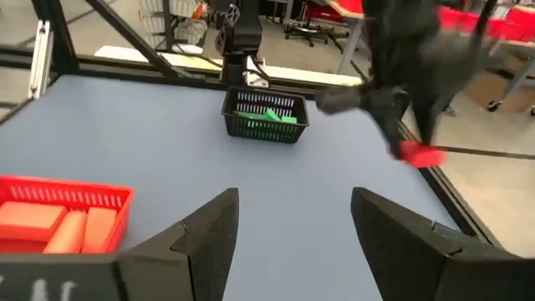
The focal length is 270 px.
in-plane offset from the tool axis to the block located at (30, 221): 9.8 in left, then 4.1 in down
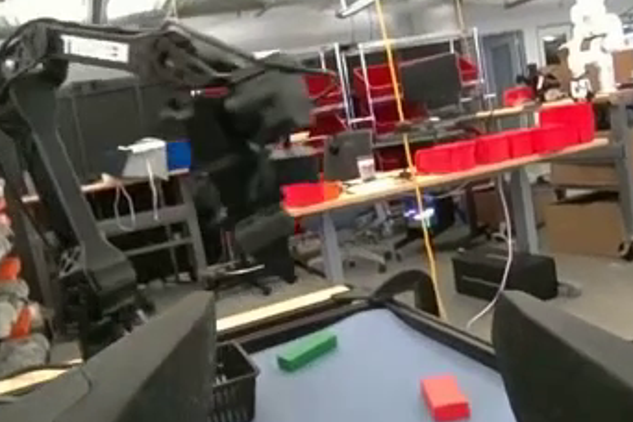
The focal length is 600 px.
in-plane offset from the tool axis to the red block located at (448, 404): 4.6 in right, then 10.6 in down
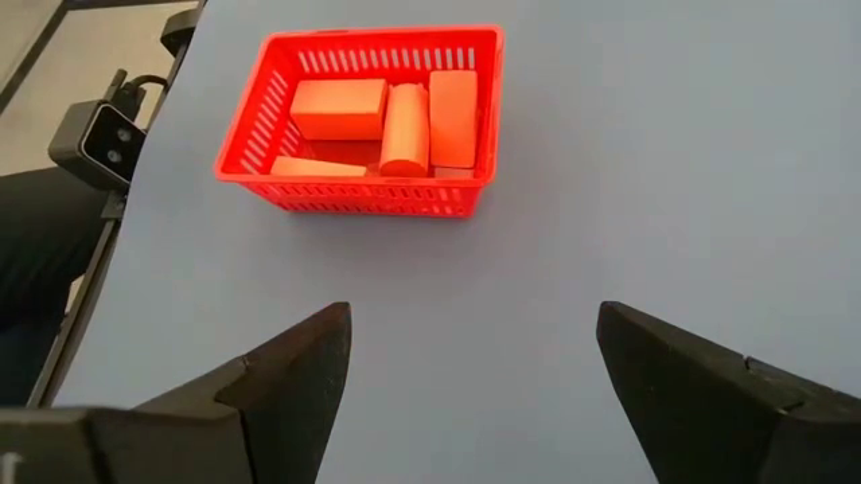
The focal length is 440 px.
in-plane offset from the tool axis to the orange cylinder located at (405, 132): 1.0 in left, then 1.1 in up
